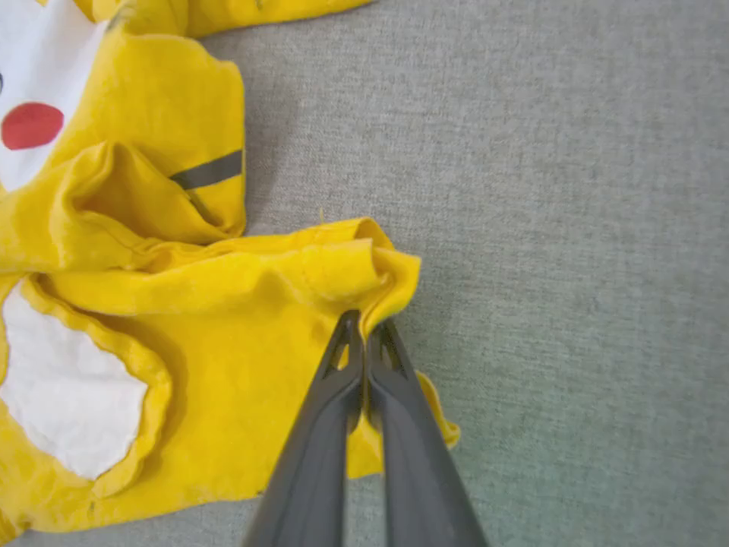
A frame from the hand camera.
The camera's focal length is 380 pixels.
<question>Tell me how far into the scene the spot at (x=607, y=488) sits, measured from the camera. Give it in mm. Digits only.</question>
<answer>103</answer>
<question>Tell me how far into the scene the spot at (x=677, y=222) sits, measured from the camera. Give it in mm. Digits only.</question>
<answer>105</answer>
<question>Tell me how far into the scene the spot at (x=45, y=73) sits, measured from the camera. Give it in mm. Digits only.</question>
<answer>126</answer>
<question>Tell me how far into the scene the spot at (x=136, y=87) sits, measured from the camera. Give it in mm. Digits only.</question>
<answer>101</answer>
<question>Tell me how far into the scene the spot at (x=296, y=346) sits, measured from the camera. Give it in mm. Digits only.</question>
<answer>113</answer>
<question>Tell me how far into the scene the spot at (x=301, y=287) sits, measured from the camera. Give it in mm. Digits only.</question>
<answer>97</answer>
